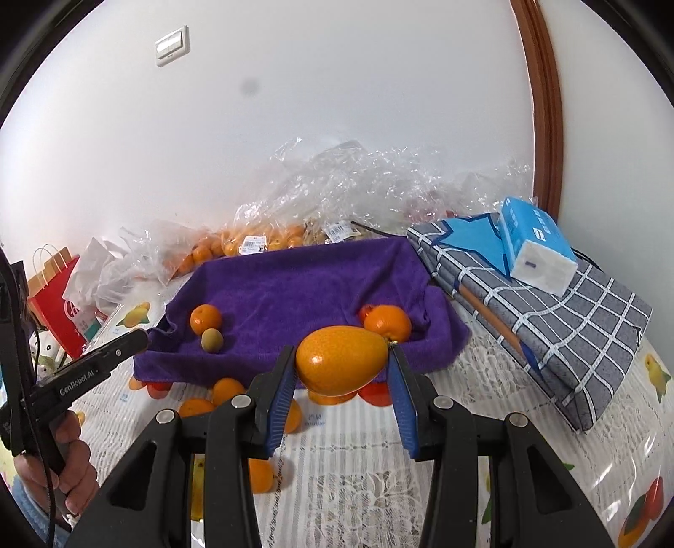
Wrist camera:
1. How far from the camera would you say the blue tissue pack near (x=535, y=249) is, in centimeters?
23.0 cm.
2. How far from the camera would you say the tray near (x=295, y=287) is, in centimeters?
35.0 cm.
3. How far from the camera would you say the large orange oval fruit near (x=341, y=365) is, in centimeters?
10.3 cm.
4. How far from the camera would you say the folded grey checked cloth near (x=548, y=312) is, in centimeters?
21.6 cm.
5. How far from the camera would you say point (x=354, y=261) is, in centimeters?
36.9 cm.
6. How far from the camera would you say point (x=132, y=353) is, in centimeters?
16.2 cm.
